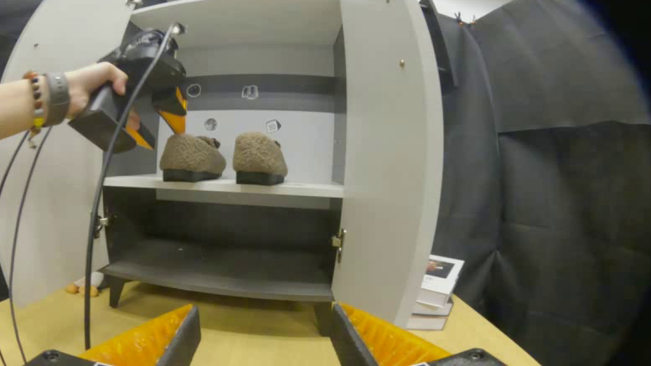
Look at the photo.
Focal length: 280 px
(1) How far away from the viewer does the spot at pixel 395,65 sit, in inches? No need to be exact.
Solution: The spot at pixel 395,65 sits about 9 inches away.
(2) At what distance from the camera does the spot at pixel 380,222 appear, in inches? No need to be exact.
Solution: 11 inches from the camera.
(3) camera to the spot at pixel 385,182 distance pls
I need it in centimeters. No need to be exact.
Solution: It's about 26 centimeters away.
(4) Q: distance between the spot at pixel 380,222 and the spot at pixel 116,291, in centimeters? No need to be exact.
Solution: 55 centimeters or so.
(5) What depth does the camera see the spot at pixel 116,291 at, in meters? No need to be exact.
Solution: Close to 0.39 meters.
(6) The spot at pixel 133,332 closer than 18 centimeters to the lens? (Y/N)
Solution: Y.
